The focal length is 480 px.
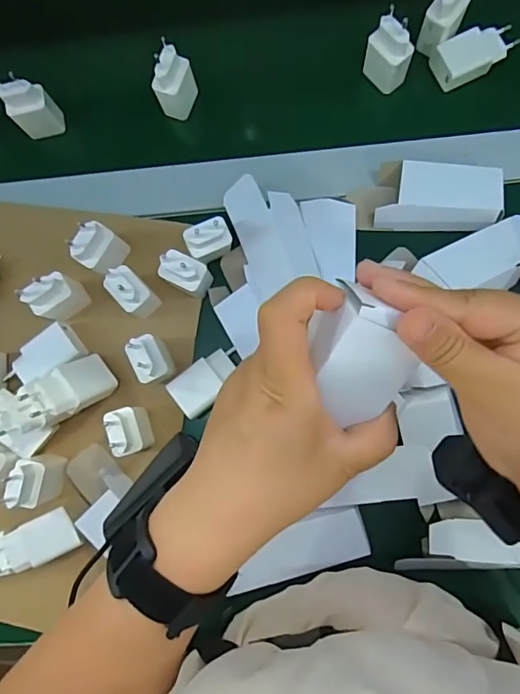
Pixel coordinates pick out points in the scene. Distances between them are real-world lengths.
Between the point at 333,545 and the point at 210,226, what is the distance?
28.6 cm

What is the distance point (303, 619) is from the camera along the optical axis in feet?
1.068

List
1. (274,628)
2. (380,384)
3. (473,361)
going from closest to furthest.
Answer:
(473,361) → (380,384) → (274,628)

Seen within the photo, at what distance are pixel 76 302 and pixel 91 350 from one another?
0.047m

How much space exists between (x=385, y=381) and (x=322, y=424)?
0.037m

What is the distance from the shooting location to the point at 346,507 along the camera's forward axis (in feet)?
1.329

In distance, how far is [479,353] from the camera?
193mm

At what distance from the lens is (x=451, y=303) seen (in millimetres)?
197

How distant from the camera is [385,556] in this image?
414mm

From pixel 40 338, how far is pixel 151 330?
10.1 cm

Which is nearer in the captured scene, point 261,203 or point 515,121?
point 261,203

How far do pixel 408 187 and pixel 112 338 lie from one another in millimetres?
314

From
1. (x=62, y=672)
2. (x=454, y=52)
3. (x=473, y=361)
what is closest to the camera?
(x=473, y=361)

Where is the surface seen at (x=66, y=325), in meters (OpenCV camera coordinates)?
(-0.187, -0.021, 0.465)

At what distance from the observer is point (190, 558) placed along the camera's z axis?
215 mm

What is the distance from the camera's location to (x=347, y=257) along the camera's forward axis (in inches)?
17.08

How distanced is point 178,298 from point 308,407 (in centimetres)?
29.7

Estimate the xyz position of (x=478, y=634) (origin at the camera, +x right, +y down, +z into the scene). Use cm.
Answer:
(14.8, 19.5, 32.6)

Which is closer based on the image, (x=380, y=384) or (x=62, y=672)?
(x=380, y=384)

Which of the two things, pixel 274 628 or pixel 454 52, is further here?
pixel 454 52

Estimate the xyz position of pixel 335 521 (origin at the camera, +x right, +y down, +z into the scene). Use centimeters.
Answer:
(6.3, 14.6, 40.2)

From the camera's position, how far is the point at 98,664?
0.846 ft

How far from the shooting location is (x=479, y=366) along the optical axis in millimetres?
194
